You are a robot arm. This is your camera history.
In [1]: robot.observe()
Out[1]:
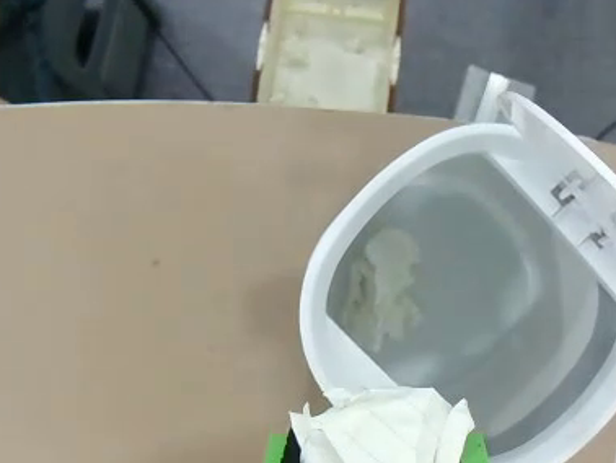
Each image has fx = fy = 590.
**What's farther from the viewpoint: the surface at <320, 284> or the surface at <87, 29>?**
The surface at <87, 29> is the farther one.

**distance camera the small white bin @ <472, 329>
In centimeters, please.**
32.5 cm or so.

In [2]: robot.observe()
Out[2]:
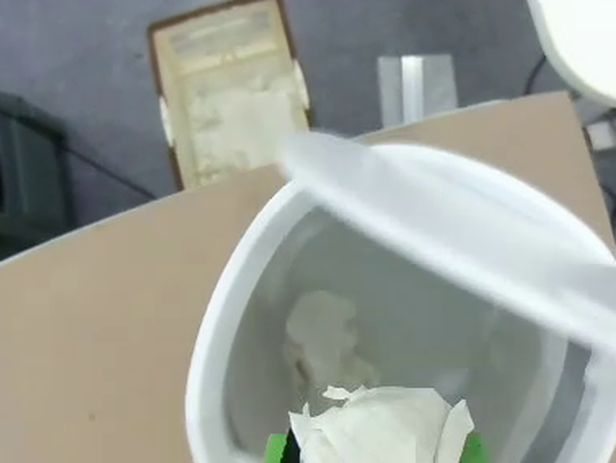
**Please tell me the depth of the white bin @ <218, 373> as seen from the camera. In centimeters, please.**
I'd estimate 17.1 cm.

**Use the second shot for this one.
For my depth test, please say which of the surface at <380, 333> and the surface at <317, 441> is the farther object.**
the surface at <380, 333>

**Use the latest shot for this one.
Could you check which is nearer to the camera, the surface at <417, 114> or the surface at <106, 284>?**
The closer one is the surface at <106, 284>.

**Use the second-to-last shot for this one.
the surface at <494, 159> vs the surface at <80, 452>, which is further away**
The surface at <80, 452> is the farther one.

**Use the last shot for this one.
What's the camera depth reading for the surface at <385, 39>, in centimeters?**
122.9 cm or so.

